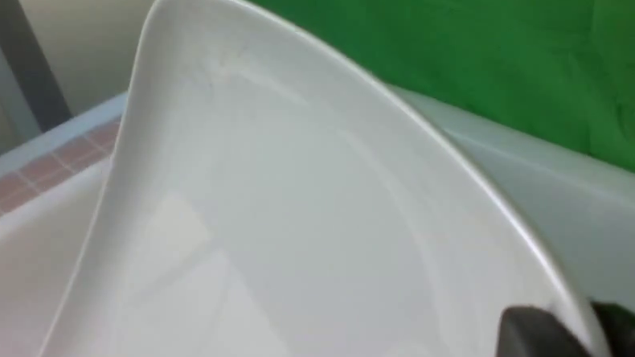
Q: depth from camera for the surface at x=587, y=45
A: I'd estimate 38.6 cm.
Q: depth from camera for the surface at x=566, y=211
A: I'd estimate 39.3 cm.
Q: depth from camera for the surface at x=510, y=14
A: I'd estimate 41.2 cm.
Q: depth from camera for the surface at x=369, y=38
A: I'd estimate 50.4 cm.
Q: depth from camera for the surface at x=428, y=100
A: I'd estimate 47.4 cm.
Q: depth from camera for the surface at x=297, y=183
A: I'd estimate 16.8 cm.
